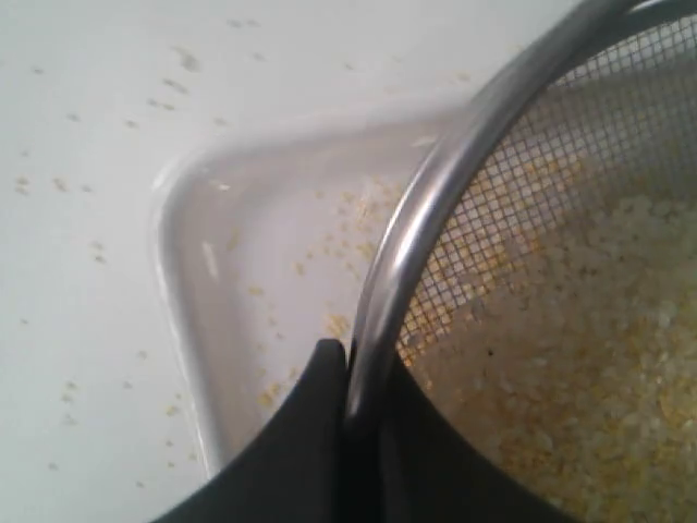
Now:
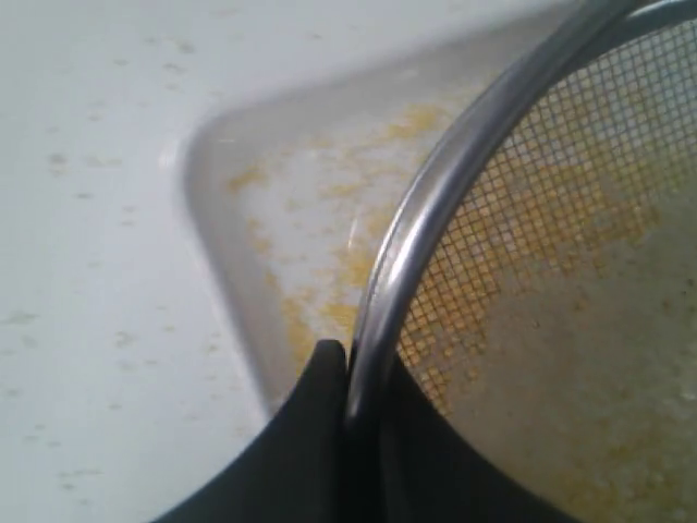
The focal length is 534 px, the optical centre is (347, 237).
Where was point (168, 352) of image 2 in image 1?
[122, 409]
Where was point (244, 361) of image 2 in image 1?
[209, 436]
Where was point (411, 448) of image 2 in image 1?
on the gripper
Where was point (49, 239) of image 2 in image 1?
out of view
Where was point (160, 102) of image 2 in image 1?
[151, 124]
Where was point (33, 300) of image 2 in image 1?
out of view
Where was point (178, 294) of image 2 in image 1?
[142, 347]
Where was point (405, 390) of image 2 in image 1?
on the gripper
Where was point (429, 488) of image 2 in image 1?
on the gripper
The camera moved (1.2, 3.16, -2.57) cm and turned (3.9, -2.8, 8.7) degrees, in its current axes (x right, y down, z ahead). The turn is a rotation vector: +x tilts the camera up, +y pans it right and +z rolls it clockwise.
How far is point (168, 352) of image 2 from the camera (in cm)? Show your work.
In image 1: (122, 409)
Lens distortion: small
Corrected for the turn = (122, 409) rotated by (-3.9, 2.8, -8.7) degrees = (178, 477)
Shift in y = 477 - 352 = 125 px
Pixels from centre = 477 - 237 = 240 px
Depth = (focal length * move down - pixels from centre * move ahead) / shift = (534 * 3.16 - 240 * (-2.57)) / 125 = (1687.44 - (-616.8)) / 125 = 2304.24 / 125 = 18.4 cm
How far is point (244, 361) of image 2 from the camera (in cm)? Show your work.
In image 1: (209, 436)
Lens distortion: small
Corrected for the turn = (209, 436) rotated by (-3.9, 2.8, -8.7) degrees = (268, 493)
Shift in y = 493 - 361 = 132 px
Pixels from centre = 493 - 237 = 256 px
Depth = (focal length * move down - pixels from centre * move ahead) / shift = (534 * 3.16 - 256 * (-2.57)) / 132 = (1687.44 - (-657.92)) / 132 = 2345.36 / 132 = 17.8 cm
